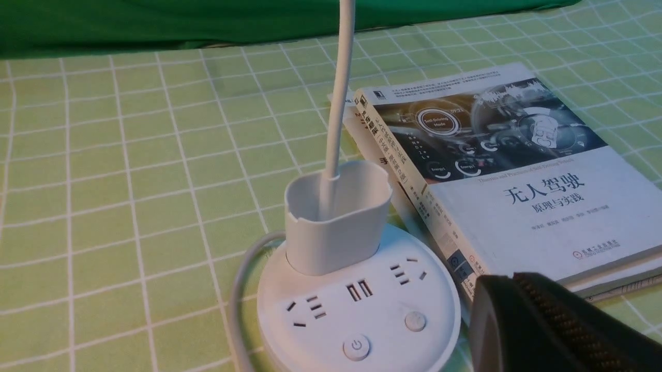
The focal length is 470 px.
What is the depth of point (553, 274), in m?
0.32
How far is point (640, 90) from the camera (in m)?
0.56
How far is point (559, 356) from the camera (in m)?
0.09
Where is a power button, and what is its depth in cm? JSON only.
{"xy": [355, 345], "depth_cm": 27.7}
